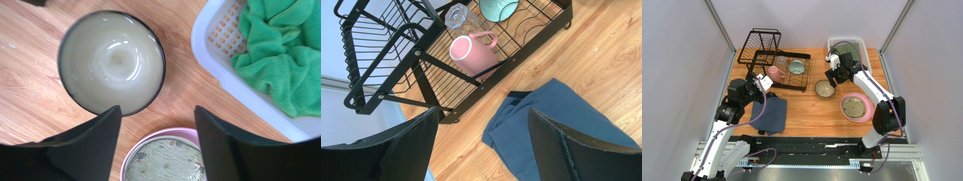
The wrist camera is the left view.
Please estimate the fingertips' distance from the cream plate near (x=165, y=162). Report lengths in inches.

~7.7 inches.

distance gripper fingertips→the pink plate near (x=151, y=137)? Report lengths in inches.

~5.5 inches.

